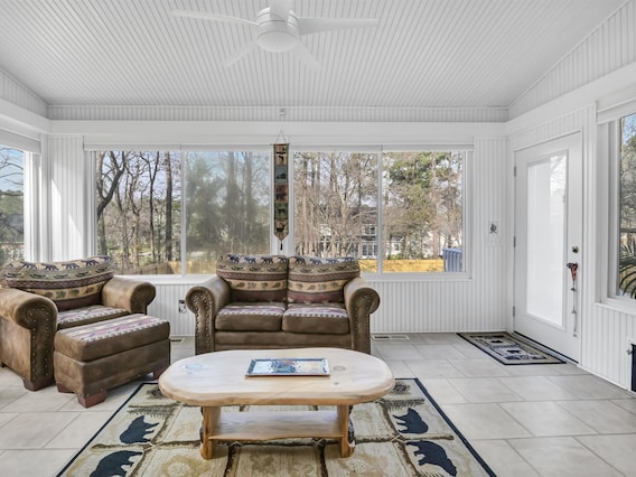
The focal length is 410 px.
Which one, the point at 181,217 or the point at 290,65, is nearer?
the point at 290,65

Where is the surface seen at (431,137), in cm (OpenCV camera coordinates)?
(134, -119, 484)

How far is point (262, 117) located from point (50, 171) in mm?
2497

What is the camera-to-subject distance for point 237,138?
473 cm

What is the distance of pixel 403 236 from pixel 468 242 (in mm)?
791

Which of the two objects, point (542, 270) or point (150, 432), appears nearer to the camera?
point (150, 432)

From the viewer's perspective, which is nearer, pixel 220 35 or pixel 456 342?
pixel 220 35

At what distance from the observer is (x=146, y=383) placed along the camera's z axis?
3.26 metres

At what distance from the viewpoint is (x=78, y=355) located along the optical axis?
2.84 metres

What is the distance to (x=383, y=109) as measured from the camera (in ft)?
15.8

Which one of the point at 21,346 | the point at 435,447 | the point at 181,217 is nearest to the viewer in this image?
the point at 435,447

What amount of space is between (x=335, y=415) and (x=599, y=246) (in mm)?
2728

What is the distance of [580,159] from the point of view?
12.2ft

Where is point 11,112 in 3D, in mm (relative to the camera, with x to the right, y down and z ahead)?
(-2929, -1205, 3869)

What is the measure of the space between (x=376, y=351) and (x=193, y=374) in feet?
7.65

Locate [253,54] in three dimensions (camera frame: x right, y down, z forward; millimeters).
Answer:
(-610, -1741, 3857)

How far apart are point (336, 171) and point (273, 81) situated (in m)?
1.24

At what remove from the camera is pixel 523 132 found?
4583 mm

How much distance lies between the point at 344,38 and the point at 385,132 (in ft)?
4.53

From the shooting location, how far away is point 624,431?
2.54 metres

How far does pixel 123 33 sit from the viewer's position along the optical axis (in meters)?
3.44

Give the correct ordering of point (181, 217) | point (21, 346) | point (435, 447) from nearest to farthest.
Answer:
point (435, 447), point (21, 346), point (181, 217)

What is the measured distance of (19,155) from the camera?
4273 millimetres
